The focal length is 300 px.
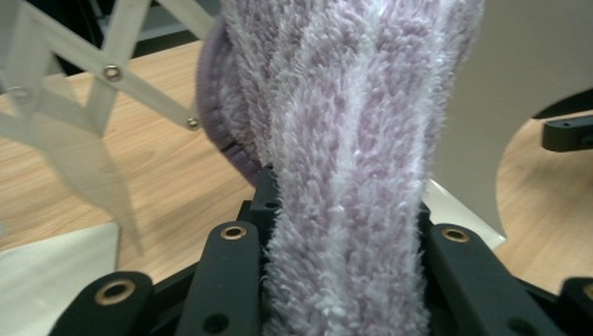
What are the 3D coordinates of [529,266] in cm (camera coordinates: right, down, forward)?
(14.3, 6.0, 18.5)

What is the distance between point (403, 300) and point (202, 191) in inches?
7.98

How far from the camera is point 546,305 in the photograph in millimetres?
61

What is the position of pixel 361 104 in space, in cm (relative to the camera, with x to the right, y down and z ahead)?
(1.5, -1.5, 6.9)

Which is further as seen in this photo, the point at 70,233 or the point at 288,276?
the point at 70,233

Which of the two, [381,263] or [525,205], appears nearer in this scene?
[381,263]

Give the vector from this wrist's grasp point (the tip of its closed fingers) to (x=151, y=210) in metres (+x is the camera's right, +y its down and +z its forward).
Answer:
(-0.119, 0.024, 0.115)

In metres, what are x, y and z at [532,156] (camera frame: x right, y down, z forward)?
(0.202, -0.011, 0.259)

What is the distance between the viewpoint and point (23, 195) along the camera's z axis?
244 millimetres

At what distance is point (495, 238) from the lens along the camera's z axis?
0.198 meters

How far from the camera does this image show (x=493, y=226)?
19.9cm

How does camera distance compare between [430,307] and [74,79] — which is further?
[74,79]

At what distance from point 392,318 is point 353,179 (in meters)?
0.030

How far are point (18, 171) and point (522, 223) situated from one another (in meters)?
0.407

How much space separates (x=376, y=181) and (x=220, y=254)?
0.124 feet

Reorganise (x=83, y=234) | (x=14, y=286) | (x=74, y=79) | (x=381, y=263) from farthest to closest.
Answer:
(x=74, y=79)
(x=83, y=234)
(x=14, y=286)
(x=381, y=263)

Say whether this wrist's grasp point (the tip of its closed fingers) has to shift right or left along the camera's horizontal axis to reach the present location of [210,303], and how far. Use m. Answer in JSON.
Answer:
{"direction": "left", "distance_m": 0.024}

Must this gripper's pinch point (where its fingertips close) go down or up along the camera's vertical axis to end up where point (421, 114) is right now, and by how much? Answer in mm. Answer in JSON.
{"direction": "up", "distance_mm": 20}

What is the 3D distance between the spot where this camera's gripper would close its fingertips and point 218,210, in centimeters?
13.4

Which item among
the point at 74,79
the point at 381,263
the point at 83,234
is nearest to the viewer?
the point at 381,263

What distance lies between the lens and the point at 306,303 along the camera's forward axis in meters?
0.063

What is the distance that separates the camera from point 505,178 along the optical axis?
0.789 feet

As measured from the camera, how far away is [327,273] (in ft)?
0.208

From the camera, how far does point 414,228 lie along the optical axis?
0.070 metres

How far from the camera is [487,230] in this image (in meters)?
0.200

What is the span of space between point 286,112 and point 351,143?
0.061 feet

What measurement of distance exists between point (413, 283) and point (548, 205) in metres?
0.221
